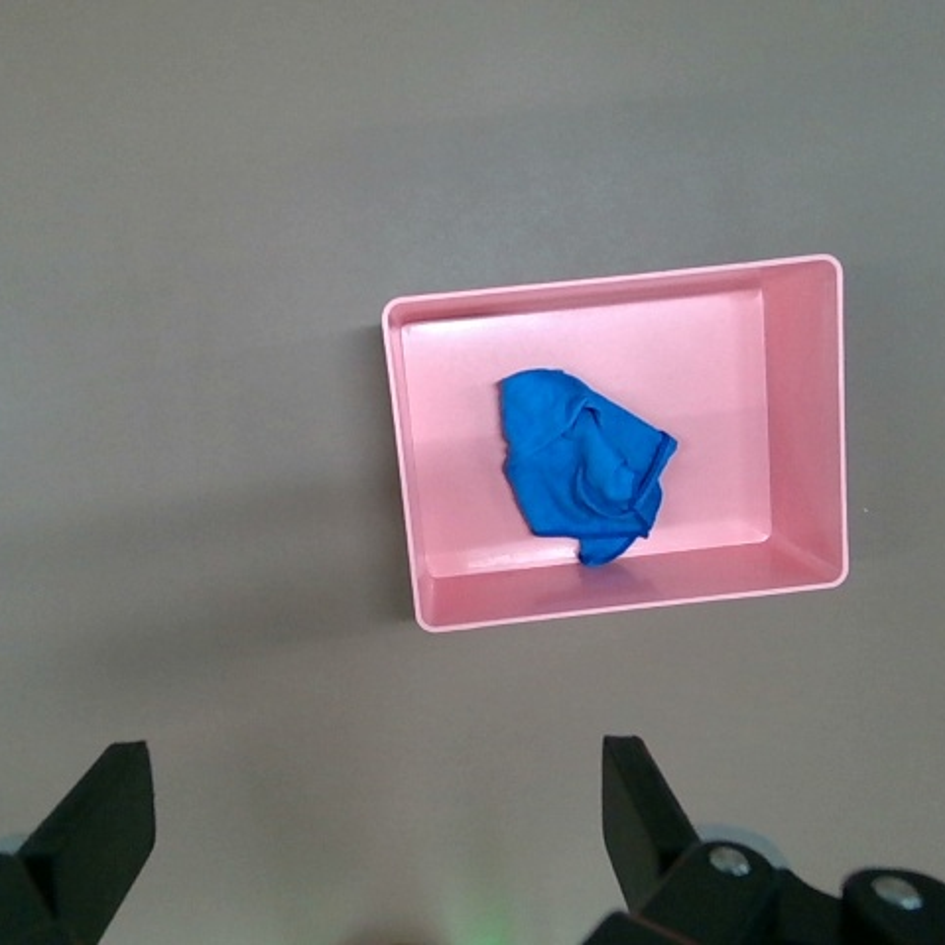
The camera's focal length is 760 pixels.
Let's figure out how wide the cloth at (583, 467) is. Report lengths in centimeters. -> 14.7
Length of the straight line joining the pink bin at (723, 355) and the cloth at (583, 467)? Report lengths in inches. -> 5.8
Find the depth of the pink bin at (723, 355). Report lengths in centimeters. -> 62.3
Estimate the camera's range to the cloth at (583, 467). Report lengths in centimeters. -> 62.0
